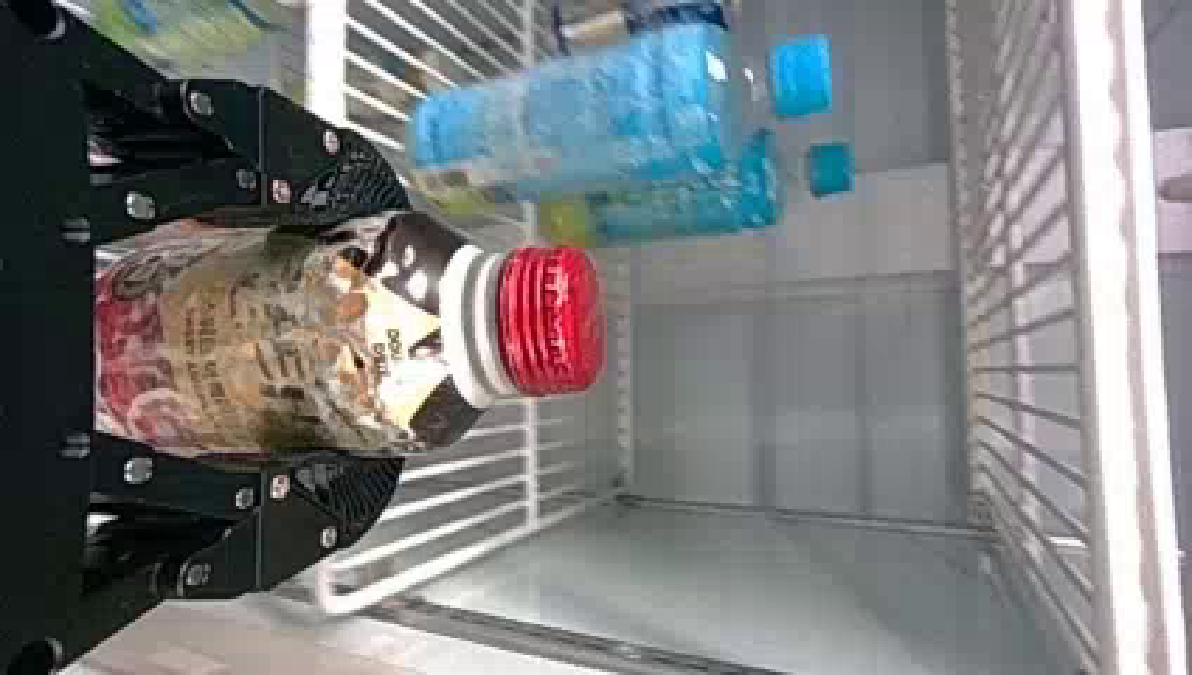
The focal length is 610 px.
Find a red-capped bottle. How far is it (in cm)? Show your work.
Pixel: (296, 341)
Opposite edges: (350, 223), (350, 448)
Size in the image = 448 - 223 = 225 px
Real size ~ 5.6 cm
Distance from the camera = focal length * real size / size in the image = 610 * 5.6 / 225 = 15.2 cm
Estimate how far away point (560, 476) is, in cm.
49.5
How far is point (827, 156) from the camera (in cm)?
35.7
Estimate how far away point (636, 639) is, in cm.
25.5
